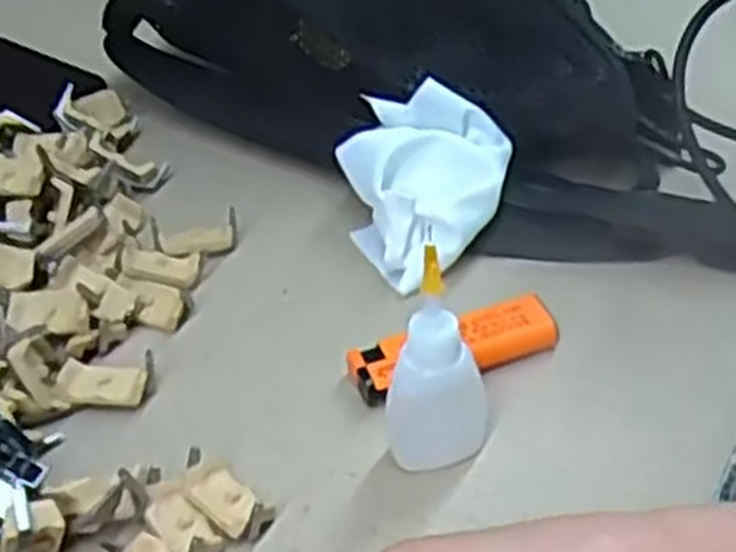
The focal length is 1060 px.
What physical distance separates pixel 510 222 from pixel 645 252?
0.059 metres

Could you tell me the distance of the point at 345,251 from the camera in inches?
18.48

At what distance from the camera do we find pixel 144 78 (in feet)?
1.764

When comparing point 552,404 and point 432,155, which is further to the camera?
point 432,155

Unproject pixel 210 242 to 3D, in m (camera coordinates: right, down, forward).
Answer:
(-0.068, -0.014, 0.466)

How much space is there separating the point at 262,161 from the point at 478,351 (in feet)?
0.548

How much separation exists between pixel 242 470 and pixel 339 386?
52 millimetres

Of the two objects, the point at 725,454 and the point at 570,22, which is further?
the point at 570,22

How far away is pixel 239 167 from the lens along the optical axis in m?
0.517

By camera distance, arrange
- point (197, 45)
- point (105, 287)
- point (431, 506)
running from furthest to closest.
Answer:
point (197, 45), point (105, 287), point (431, 506)

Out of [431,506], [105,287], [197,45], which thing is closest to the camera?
[431,506]

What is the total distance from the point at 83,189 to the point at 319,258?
105 millimetres

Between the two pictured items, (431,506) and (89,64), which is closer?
(431,506)

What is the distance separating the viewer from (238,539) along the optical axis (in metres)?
0.353

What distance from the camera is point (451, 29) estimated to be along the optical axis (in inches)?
18.42

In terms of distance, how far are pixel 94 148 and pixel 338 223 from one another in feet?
0.383

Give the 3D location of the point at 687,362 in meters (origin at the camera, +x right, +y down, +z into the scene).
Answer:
(0.127, 0.035, 0.411)

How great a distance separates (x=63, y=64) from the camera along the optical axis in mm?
573

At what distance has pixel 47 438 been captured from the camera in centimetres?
39.0

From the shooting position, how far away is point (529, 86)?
46.1 centimetres

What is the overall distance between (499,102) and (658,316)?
117 millimetres

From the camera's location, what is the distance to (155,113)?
538 millimetres

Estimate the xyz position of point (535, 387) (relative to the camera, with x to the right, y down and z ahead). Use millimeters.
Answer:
(64, 43, 399)
